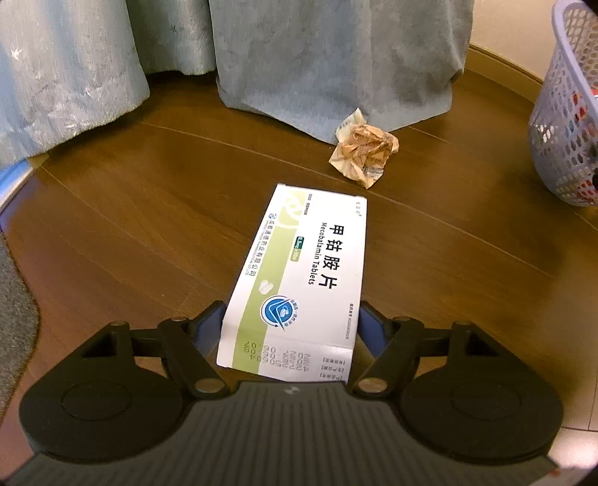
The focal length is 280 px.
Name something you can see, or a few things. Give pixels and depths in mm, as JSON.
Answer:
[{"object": "box", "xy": [299, 277], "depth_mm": 152}]

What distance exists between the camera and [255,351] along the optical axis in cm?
12.8

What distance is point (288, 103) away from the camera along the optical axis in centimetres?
30.2

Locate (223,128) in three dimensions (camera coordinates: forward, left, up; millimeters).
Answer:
(312, 83, 131)

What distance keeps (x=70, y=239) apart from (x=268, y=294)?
0.230 metres

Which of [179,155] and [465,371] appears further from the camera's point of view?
[179,155]

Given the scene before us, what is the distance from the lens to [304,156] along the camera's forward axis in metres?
0.275

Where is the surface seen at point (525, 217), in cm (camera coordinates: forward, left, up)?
(23.0, -25.6, 2.3)

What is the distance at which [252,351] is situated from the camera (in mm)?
128

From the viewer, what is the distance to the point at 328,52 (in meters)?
0.240

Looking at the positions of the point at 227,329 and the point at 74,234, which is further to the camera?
the point at 74,234

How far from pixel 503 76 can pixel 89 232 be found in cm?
84.1

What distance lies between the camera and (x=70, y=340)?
16.4cm

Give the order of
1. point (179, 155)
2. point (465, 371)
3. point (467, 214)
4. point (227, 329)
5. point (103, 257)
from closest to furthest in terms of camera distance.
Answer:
point (465, 371)
point (227, 329)
point (103, 257)
point (467, 214)
point (179, 155)

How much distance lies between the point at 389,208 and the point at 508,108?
0.444 m

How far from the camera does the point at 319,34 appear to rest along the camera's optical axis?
0.752ft

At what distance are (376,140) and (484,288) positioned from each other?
154 mm

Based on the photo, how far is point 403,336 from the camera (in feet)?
0.273
